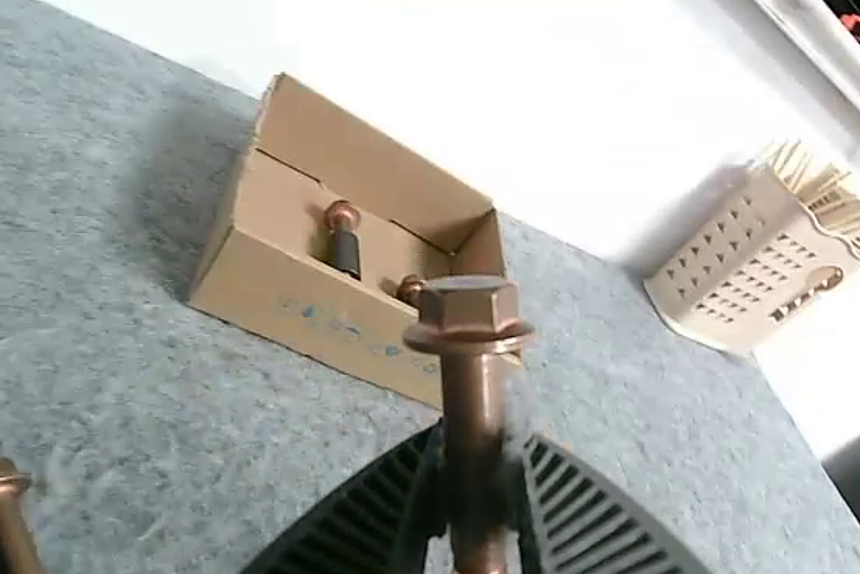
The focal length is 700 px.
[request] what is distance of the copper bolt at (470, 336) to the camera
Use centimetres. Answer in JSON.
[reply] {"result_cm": 10.2}
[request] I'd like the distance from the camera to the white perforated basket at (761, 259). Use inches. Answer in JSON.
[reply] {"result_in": 23.9}
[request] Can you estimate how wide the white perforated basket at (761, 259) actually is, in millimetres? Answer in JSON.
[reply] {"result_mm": 134}
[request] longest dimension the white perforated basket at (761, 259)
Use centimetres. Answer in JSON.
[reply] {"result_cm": 19.7}
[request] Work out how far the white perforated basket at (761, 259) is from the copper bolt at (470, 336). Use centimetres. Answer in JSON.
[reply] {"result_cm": 56.2}
